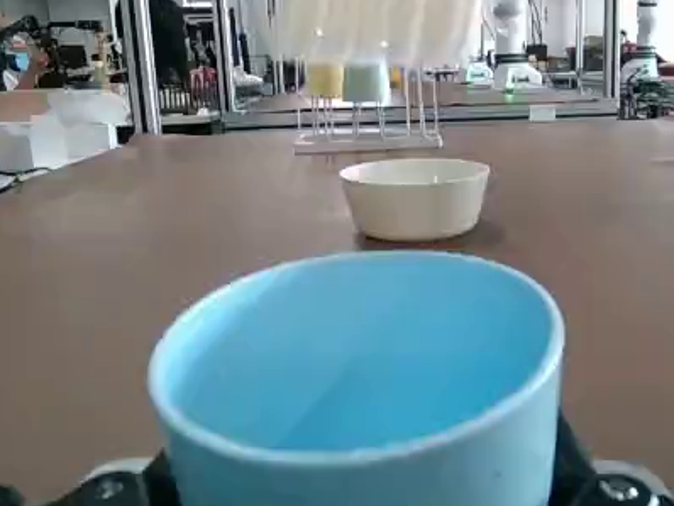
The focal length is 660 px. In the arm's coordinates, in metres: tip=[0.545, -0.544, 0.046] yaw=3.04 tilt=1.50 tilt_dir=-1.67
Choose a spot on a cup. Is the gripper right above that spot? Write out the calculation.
Cup: pixel (361, 412)
Spot straight below the gripper: (388, 411)
Gap right in the picture ≈ -0.005 m
Gap up in the picture ≈ -0.008 m
Picture right, in the arm's axes = (cos(yaw), sin(yaw)) = (cos(3.04), sin(3.04)) = (-0.995, 0.101)
Picture up, in the arm's axes = (-sin(yaw), cos(yaw)) = (-0.101, -0.995)
Move = gap right · picture right + gap up · picture up = -0.005 · (-0.995, 0.101) + (-0.008) · (-0.101, -0.995) = (0.006, 0.007) m
Goal = tip + move = (0.545, -0.544) + (0.006, 0.007) = (0.551, -0.537) m
Distance to move = √(0.006² + 0.007²) = 0.009 m
Lined up (within 0.02 m)? 0.009 < 0.02, so yes
